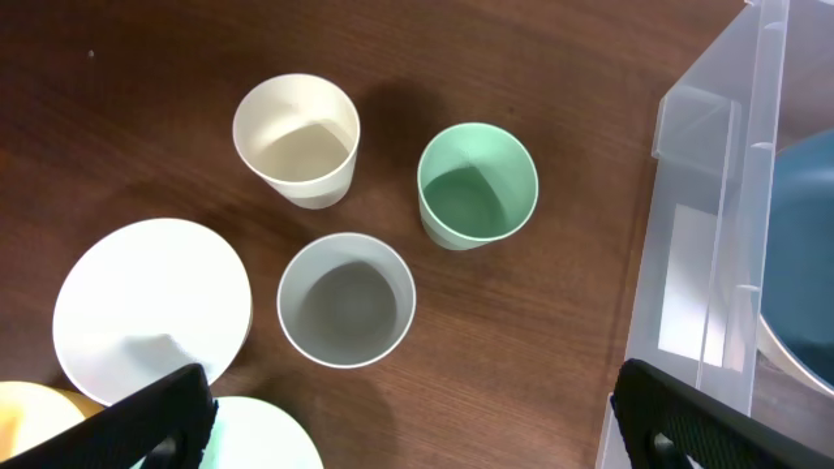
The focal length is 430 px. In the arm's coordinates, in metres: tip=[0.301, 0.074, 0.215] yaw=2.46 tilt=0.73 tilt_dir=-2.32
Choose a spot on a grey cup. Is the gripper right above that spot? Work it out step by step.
Grey cup: at (347, 300)
Where the gripper would land: (395, 362)
Offset right in the picture ≈ -0.038 m
Offset up in the picture ≈ 0.045 m
Picture right, in the arm's axes = (cos(yaw), sin(yaw)) = (cos(2.46), sin(2.46)) = (-0.777, 0.630)
Picture up, in the arm's axes = (-sin(yaw), cos(yaw)) = (-0.630, -0.777)
Move = offset right · picture right + offset up · picture up = -0.038 · (-0.777, 0.630) + 0.045 · (-0.630, -0.777) = (0.001, -0.059) m
Goal = tip + move = (0.301, 0.074) + (0.001, -0.059) = (0.302, 0.015) m
Length of the move = √(0.001² + (-0.059)²) = 0.059 m
Lined up (within 0.02 m)? 0.059 ≥ 0.02, so no
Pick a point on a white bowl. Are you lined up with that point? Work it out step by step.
White bowl: at (149, 310)
Where the gripper would land: (395, 362)
Offset right in the picture ≈ -0.182 m
Offset up in the picture ≈ 0.034 m
Picture right, in the arm's axes = (cos(yaw), sin(yaw)) = (cos(2.46), sin(2.46)) = (-0.777, 0.630)
Picture up, in the arm's axes = (-sin(yaw), cos(yaw)) = (-0.630, -0.777)
Move = offset right · picture right + offset up · picture up = -0.182 · (-0.777, 0.630) + 0.034 · (-0.630, -0.777) = (0.120, -0.141) m
Goal = tip + move = (0.301, 0.074) + (0.120, -0.141) = (0.421, -0.067) m
Length of the move = √(0.120² + (-0.141)²) = 0.185 m
Lined up (within 0.02 m)? 0.185 ≥ 0.02, so no
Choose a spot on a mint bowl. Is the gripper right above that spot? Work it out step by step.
Mint bowl: at (254, 440)
Where the gripper would land: (395, 362)
Offset right in the picture ≈ -0.097 m
Offset up in the picture ≈ -0.055 m
Picture right, in the arm's axes = (cos(yaw), sin(yaw)) = (cos(2.46), sin(2.46)) = (-0.777, 0.630)
Picture up, in the arm's axes = (-sin(yaw), cos(yaw)) = (-0.630, -0.777)
Move = offset right · picture right + offset up · picture up = -0.097 · (-0.777, 0.630) + (-0.055) · (-0.630, -0.777) = (0.110, -0.018) m
Goal = tip + move = (0.301, 0.074) + (0.110, -0.018) = (0.411, 0.056) m
Length of the move = √(0.110² + (-0.018)²) = 0.111 m
Lined up (within 0.02 m)? 0.111 ≥ 0.02, so no
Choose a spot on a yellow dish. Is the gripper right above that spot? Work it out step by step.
Yellow dish: at (24, 424)
Where the gripper would land: (395, 362)
Offset right in the picture ≈ -0.245 m
Offset up in the picture ≈ -0.041 m
Picture right, in the arm's axes = (cos(yaw), sin(yaw)) = (cos(2.46), sin(2.46)) = (-0.777, 0.630)
Picture up, in the arm's axes = (-sin(yaw), cos(yaw)) = (-0.630, -0.777)
Move = offset right · picture right + offset up · picture up = -0.245 · (-0.777, 0.630) + (-0.041) · (-0.630, -0.777) = (0.216, -0.122) m
Goal = tip + move = (0.301, 0.074) + (0.216, -0.122) = (0.517, -0.048) m
Length of the move = √(0.216² + (-0.122)²) = 0.248 m
Lined up (within 0.02 m)? 0.248 ≥ 0.02, so no
